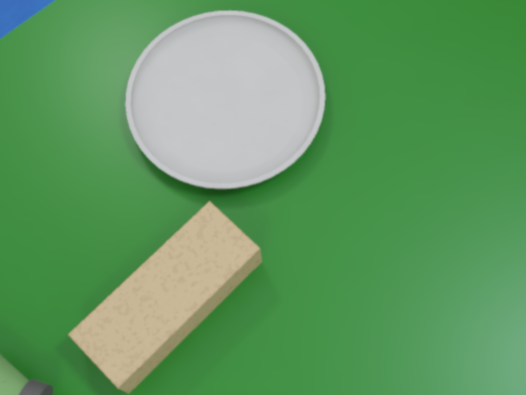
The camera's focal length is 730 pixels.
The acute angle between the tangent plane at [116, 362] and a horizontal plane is 0 degrees.
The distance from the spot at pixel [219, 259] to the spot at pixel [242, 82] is 16.3 centimetres.
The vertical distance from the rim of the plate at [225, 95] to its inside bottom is 1.1 centimetres.
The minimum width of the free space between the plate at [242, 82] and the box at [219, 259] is 1.8 centimetres.
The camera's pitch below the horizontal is 69 degrees.
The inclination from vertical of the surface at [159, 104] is 90 degrees.
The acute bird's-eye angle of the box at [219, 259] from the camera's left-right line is 45 degrees.
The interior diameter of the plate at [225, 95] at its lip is 15.1 centimetres.
